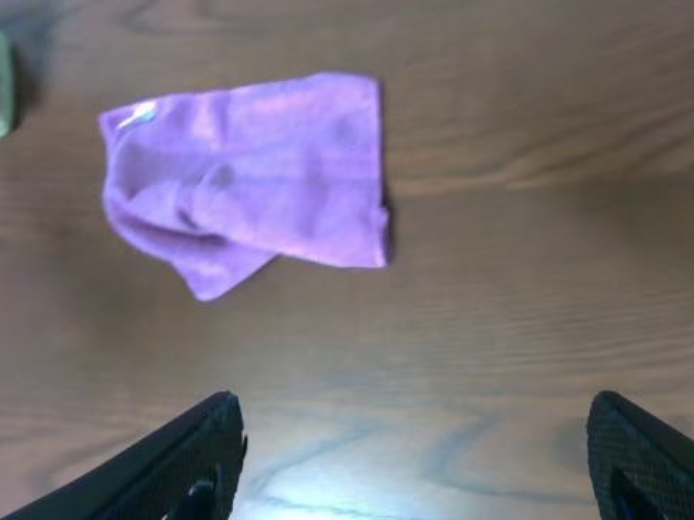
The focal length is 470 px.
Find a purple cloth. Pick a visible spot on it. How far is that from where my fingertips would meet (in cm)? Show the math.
Where the fingertips would meet: pixel (408, 430), depth: about 9.5 cm
Purple cloth: pixel (245, 178), depth: about 38.6 cm
Forward = object depth - fingertip depth = 38.6 - 9.5 = 29.1 cm
Right of the fingertips: about -13.5 cm
Down from the fingertips: about -10.0 cm
Total distance = sqrt(forward^2 + right^2 + down^2) = sqrt(29.1^2 + (-13.5)^2 + (-10.0)^2) = 33.6 cm
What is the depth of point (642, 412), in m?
0.08
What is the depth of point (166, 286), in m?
0.41
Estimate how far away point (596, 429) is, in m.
0.09
